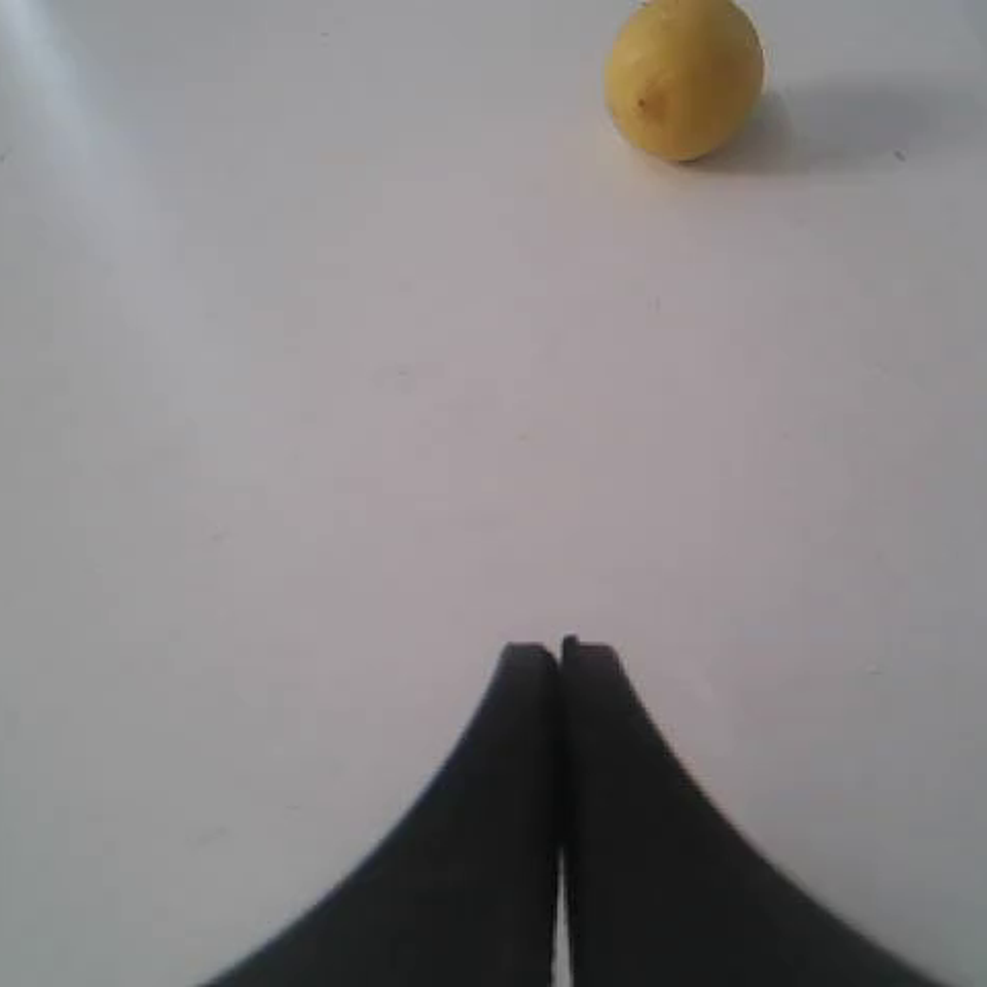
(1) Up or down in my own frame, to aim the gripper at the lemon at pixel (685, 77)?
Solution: Up
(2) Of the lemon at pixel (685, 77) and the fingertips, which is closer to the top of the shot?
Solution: The lemon at pixel (685, 77)
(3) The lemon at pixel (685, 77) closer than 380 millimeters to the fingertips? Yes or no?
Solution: Yes
